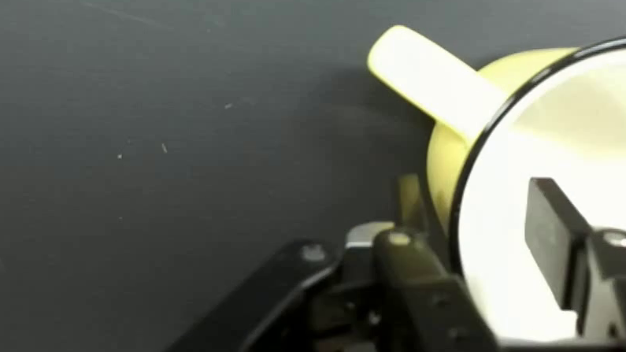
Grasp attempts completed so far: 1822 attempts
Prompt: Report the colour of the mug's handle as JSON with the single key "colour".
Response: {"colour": "yellow"}

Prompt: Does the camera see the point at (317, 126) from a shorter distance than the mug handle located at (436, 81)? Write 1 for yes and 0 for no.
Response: 0

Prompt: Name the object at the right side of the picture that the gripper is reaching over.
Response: A yellow mug

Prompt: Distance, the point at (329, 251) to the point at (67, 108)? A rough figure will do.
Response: About 15 cm

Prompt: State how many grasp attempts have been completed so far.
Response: 1822 attempts

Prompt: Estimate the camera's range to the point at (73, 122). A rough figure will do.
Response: About 23 cm

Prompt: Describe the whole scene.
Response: A yellow mug with a dark rim and a pale inside sits on a dark, mostly bare surface, partly cut off by the right edge of the picture. Black gripper parts reach in from the bottom, with one finger over the mug's opening. A few small pale specks are scattered on the surface.

